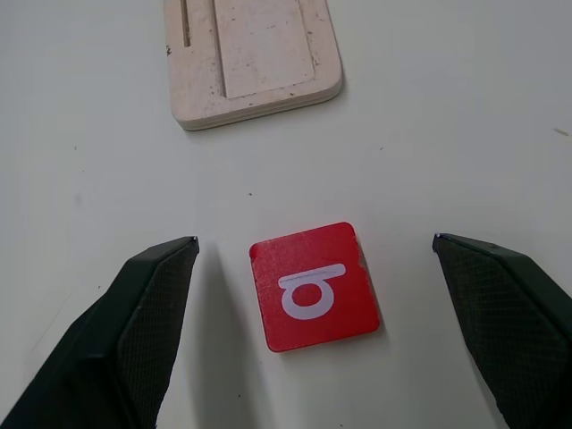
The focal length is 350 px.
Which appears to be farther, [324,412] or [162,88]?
[162,88]

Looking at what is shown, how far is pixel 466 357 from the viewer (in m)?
0.094

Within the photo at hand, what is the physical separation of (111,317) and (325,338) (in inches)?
2.08

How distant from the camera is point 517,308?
6.7 centimetres

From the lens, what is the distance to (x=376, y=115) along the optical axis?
119 millimetres

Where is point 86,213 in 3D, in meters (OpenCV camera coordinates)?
(-0.068, -0.001, 0.122)

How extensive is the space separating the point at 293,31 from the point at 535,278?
0.107 meters

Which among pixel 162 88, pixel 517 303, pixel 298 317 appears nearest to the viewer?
pixel 517 303

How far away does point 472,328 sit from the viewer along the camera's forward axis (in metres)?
0.082

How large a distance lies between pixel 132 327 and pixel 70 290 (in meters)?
0.067

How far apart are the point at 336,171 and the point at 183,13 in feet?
0.278

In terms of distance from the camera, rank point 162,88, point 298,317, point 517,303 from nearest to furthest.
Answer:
point 517,303
point 298,317
point 162,88

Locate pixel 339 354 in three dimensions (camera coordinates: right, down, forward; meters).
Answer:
(0.016, 0.040, 0.100)

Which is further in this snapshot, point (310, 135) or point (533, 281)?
point (310, 135)

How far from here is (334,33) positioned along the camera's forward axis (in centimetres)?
12.9

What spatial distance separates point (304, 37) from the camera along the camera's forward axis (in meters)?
0.124

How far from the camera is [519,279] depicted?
68 millimetres

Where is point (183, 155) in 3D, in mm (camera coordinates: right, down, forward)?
(-35, -21, 125)

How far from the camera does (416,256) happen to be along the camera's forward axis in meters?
0.104

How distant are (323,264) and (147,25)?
0.392 feet

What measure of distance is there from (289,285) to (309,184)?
1.42 inches

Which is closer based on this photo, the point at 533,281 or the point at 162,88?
the point at 533,281

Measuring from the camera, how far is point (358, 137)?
0.118 m
